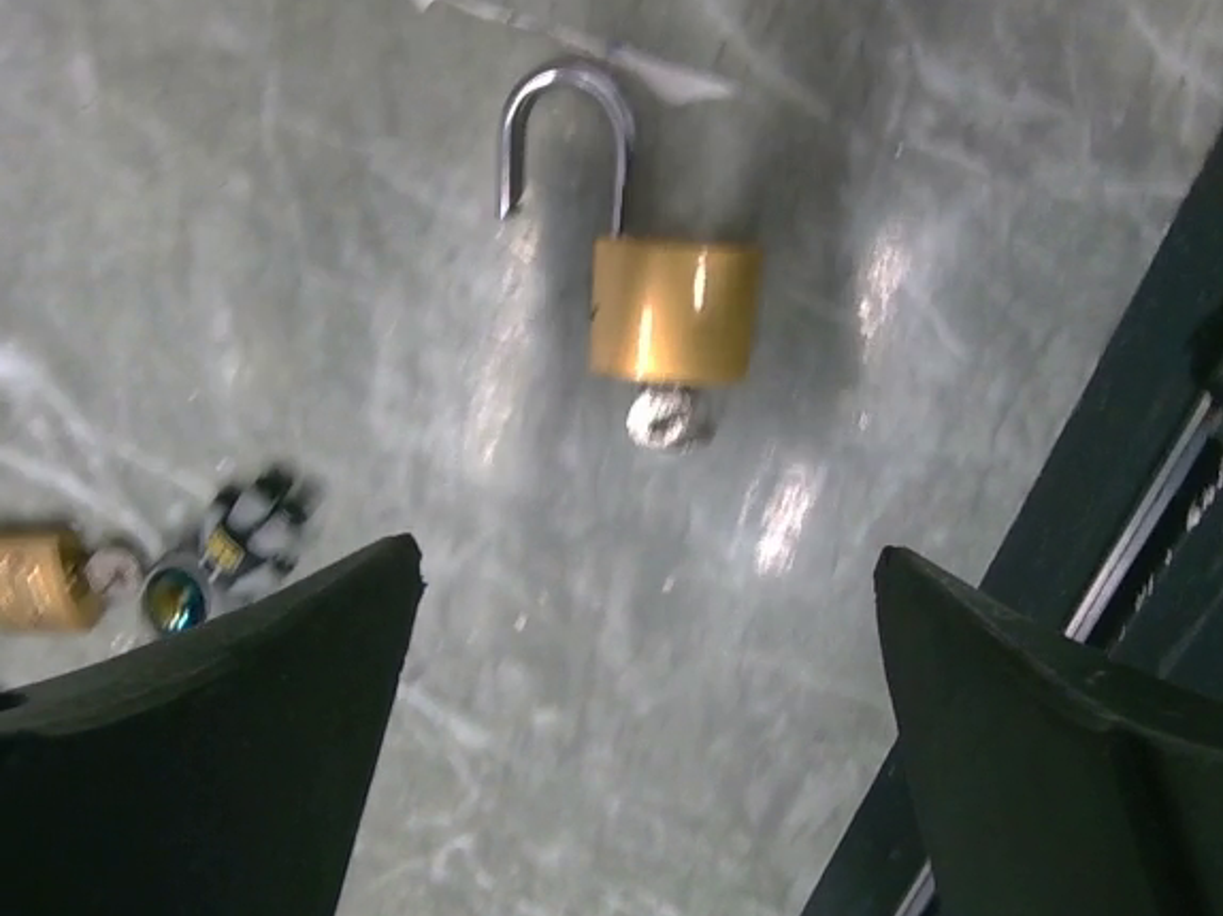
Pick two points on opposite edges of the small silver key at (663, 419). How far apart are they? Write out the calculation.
Actual span ~ 2.2 cm
Endpoints: (627, 417), (714, 423)
Span in pixels = sqrt((714 - 627)**2 + (423 - 417)**2) = 87 px
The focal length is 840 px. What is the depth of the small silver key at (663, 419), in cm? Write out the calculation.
Distance from the camera = focal length * actual span / span in pixels = 840 * 2.2 / 87 = 21.2 cm
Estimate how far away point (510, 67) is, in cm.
17.8
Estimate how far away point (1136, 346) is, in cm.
20.0
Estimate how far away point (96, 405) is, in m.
0.215
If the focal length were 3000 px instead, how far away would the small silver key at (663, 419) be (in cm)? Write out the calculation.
Distance from the camera = focal length * actual span / span in pixels = 3000 * 2.2 / 87 = 75.9 cm
